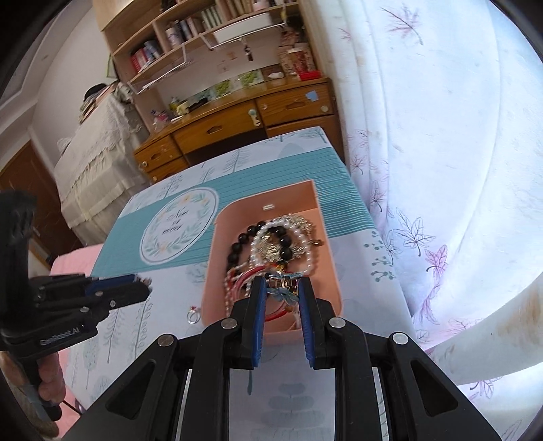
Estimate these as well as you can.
<question>Please tell me the depth of the round wreath emblem at (180, 231) as seen from the camera. Give it in millimeters.</question>
<answer>Depth: 415 mm.</answer>
<question>dist point (340, 298) to the round wreath emblem at (180, 231)? Give it in millimeters.</question>
<answer>I get 363 mm.</answer>
<question>Looking at this photo, is point (340, 298) or point (351, 70) farther from where the picture was taken?</question>
<answer>Looks like point (351, 70).</answer>
<question>Tell me if point (434, 122) is nearer to the camera than 90 mm. (Y/N)</question>
<answer>N</answer>
